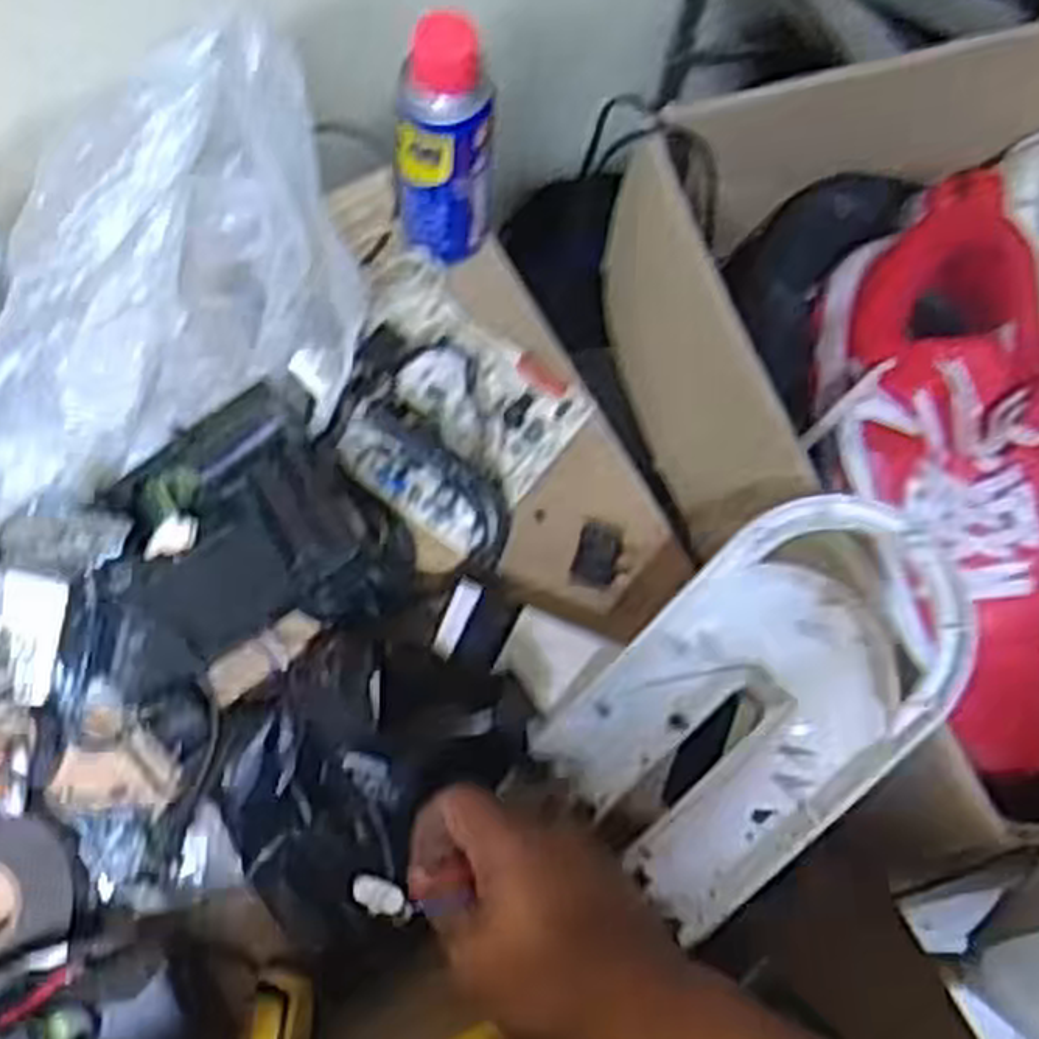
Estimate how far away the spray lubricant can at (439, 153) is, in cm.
66.3
